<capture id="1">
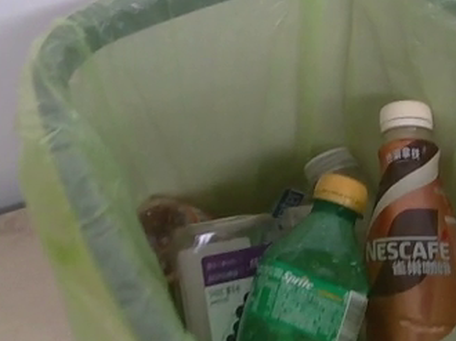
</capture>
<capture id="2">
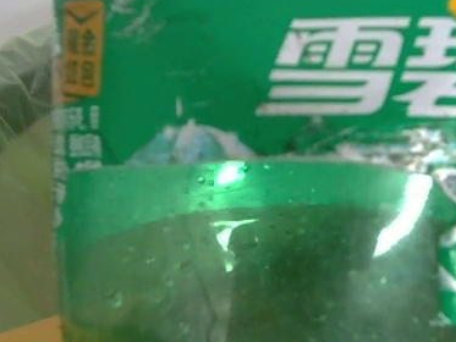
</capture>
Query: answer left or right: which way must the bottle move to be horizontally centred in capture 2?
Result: Left.
